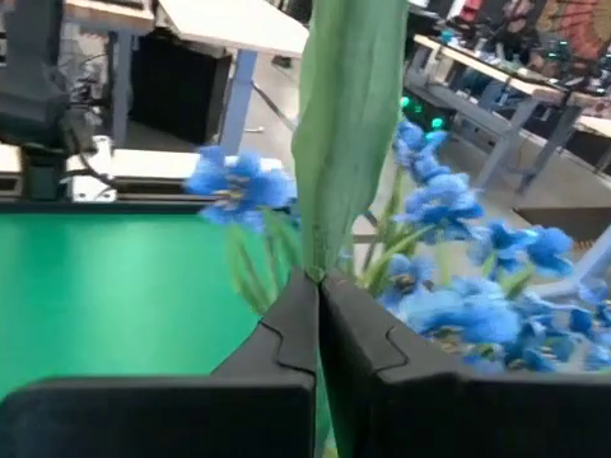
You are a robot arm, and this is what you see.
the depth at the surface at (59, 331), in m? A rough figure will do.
I'd say 0.37 meters.
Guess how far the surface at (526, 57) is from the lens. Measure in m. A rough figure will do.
The depth is 3.18 meters.
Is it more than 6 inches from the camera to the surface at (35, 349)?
yes
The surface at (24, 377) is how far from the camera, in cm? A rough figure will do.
Looks like 33 centimeters.
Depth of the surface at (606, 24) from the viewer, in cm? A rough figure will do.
309 centimeters.
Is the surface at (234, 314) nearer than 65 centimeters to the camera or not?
yes
